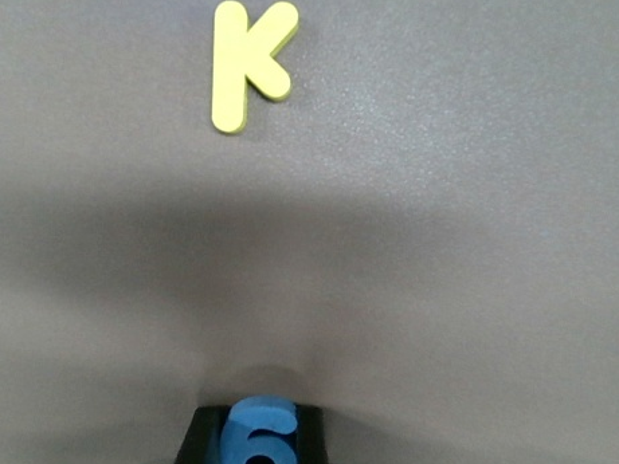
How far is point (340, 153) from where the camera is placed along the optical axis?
0.146 m

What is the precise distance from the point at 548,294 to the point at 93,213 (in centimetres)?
13.4

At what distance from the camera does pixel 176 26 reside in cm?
14.3

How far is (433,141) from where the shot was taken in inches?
5.74

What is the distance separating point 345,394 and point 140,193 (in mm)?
85

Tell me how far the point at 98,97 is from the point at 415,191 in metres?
0.093

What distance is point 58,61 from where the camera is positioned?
144 millimetres

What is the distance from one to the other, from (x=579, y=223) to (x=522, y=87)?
0.041 metres

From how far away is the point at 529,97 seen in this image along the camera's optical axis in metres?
0.145

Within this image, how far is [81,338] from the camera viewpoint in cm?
15.3

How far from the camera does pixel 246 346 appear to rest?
0.154 metres

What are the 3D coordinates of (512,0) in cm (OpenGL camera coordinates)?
(5.4, 6.2, -14.2)

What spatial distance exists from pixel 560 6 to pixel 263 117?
0.085m

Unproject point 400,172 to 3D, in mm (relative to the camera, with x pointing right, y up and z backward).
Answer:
(25, 17, -147)

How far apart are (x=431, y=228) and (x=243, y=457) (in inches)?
3.32

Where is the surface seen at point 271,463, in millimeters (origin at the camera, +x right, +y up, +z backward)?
(-11, -68, -151)

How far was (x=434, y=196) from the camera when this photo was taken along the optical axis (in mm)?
148

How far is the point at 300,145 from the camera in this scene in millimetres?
146
